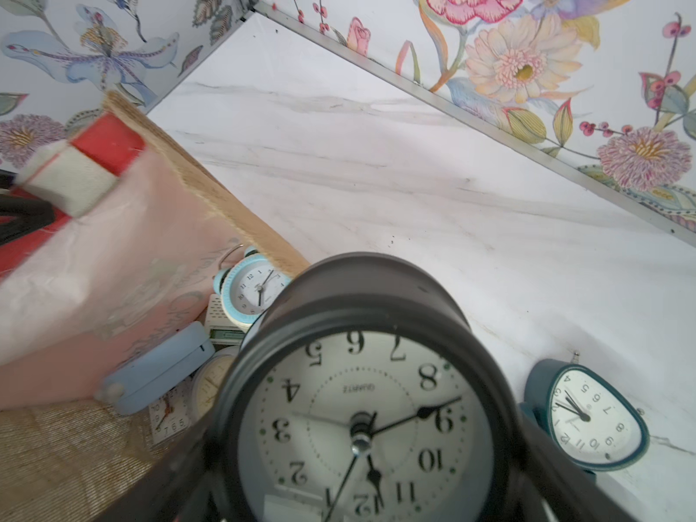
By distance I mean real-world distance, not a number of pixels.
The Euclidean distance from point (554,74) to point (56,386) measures 60.4 cm.
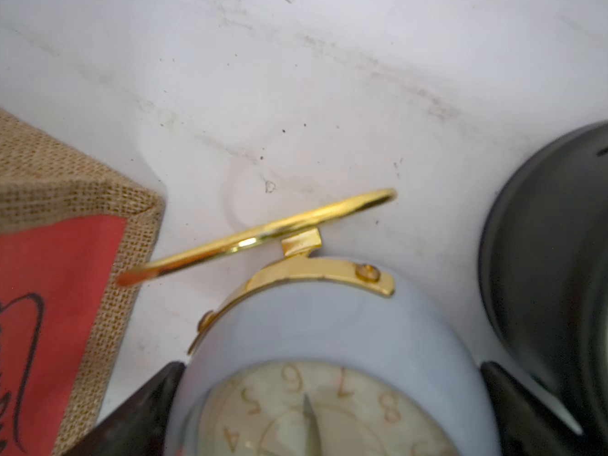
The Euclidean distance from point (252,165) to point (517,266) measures 9.1 cm.
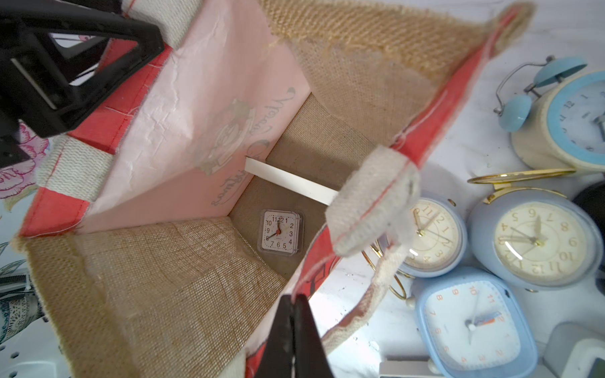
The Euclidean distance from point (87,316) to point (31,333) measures 21.5 cm.
